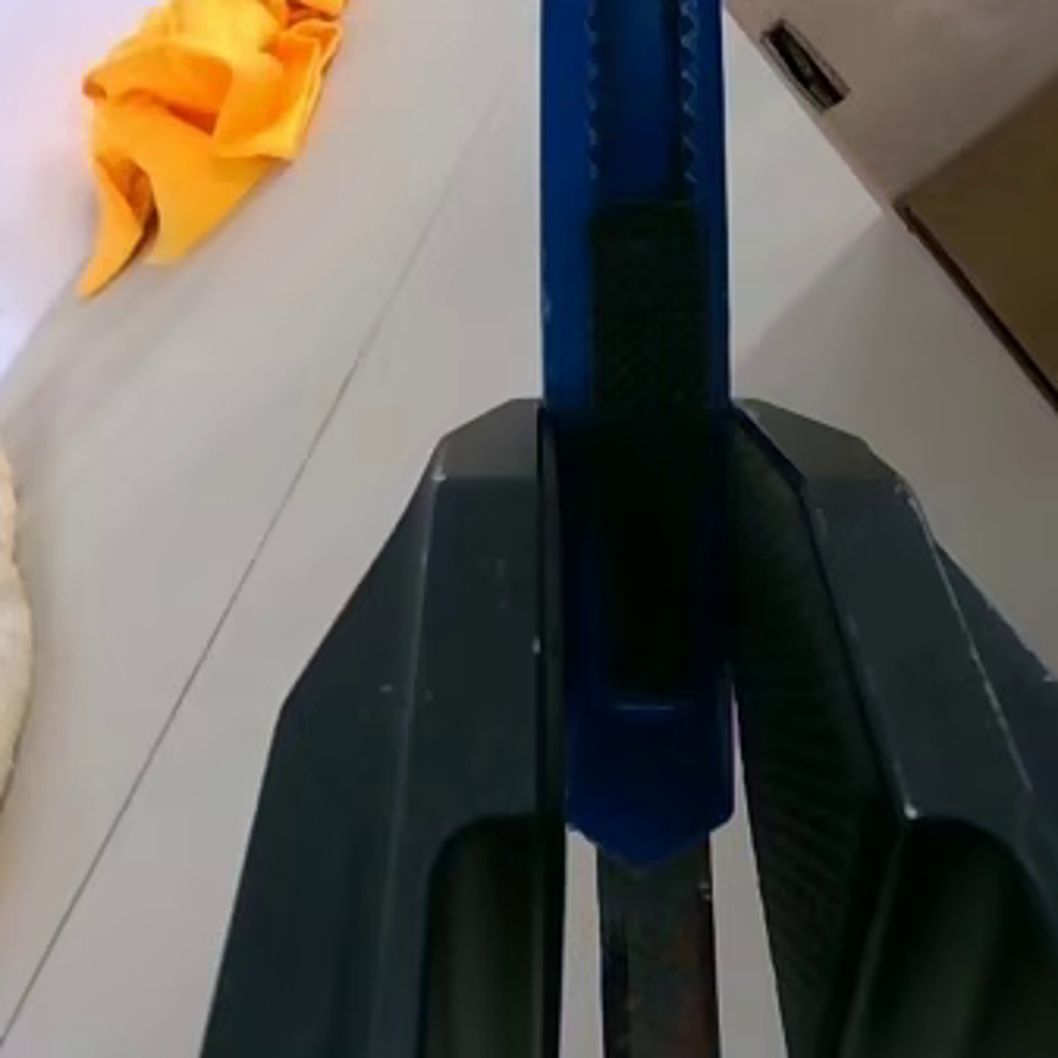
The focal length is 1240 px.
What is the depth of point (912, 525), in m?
0.07
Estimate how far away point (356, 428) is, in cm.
36.2
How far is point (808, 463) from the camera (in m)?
0.08
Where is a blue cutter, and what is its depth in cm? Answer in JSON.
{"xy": [632, 76], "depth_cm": 9.3}
